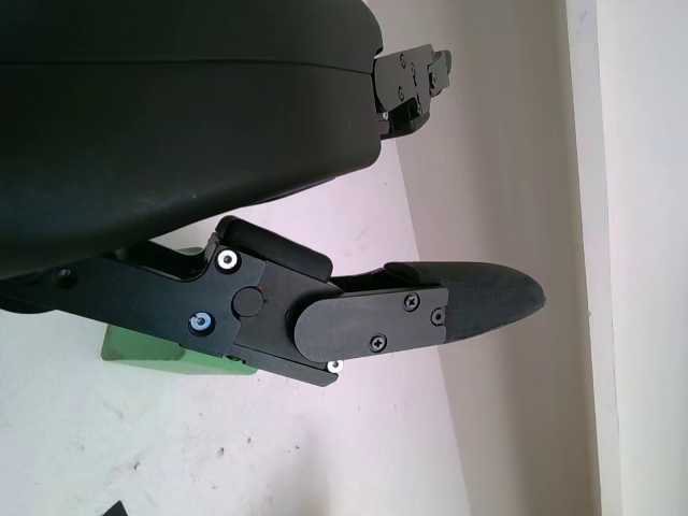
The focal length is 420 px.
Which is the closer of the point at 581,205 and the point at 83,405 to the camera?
the point at 83,405

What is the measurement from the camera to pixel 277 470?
0.253m

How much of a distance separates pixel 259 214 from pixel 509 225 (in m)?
0.426

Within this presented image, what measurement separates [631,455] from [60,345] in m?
0.750

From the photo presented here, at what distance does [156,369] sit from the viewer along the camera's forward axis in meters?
0.187

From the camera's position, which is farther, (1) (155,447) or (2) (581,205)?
(2) (581,205)

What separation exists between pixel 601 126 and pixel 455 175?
196 mm

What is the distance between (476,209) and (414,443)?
0.337 metres

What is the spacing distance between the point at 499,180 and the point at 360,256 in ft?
0.886

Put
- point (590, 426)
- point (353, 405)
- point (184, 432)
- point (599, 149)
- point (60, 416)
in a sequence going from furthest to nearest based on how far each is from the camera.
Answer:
point (590, 426) → point (599, 149) → point (353, 405) → point (184, 432) → point (60, 416)

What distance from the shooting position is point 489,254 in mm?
621

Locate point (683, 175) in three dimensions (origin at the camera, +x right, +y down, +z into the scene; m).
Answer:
(0.404, -0.093, 0.497)

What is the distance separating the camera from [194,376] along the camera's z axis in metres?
0.212

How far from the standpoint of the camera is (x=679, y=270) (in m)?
0.527

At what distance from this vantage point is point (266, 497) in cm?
24.0

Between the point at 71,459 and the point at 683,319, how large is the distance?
0.666m

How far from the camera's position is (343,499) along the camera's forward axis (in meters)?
0.312

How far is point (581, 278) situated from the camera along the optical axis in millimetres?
546

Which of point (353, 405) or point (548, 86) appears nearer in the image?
point (353, 405)

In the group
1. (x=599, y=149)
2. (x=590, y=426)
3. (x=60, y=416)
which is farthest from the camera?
(x=590, y=426)

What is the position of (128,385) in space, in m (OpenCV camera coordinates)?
(-0.092, 0.056, 0.179)

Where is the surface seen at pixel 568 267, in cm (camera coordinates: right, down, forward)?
(30.8, 1.8, 57.5)

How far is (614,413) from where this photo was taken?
0.561 meters
